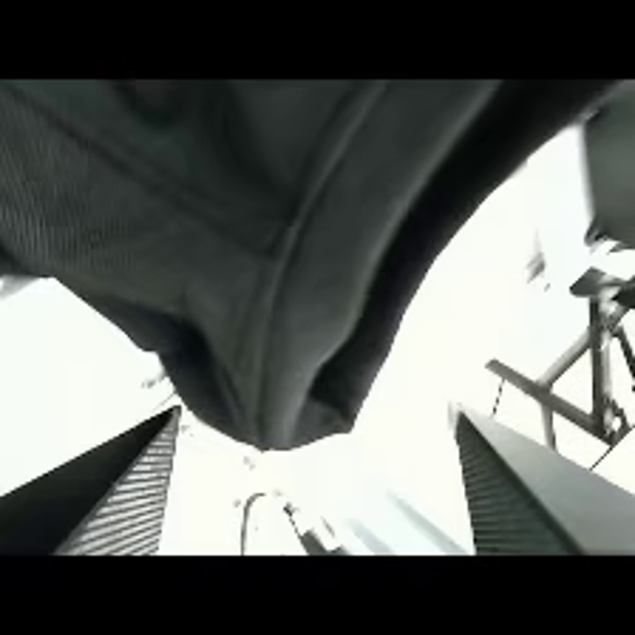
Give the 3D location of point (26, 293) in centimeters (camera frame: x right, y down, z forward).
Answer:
(-11.6, -1.5, 29.3)

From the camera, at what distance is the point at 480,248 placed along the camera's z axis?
1.528ft

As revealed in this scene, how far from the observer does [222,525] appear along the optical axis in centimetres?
41.1

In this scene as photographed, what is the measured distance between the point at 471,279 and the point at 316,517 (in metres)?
0.196

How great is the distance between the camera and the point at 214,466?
0.383 metres

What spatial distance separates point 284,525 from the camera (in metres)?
0.446

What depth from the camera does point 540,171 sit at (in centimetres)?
46.7

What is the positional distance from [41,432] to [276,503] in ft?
0.546

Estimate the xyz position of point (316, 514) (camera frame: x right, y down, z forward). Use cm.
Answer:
(1.4, 12.7, 46.1)

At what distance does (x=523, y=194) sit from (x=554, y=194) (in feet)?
0.112

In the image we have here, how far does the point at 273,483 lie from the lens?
16.70 inches

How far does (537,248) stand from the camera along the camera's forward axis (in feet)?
1.672

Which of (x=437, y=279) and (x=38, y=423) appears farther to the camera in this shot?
(x=437, y=279)

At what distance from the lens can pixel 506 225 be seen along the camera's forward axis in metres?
0.472

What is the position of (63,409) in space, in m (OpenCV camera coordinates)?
(-0.111, 0.039, 0.325)

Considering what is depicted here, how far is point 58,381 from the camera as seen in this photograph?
318 millimetres

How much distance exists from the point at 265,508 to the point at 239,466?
0.157 ft

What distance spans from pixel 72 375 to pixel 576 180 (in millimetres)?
378

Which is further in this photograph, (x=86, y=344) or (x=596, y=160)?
(x=596, y=160)

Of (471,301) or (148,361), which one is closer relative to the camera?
(148,361)
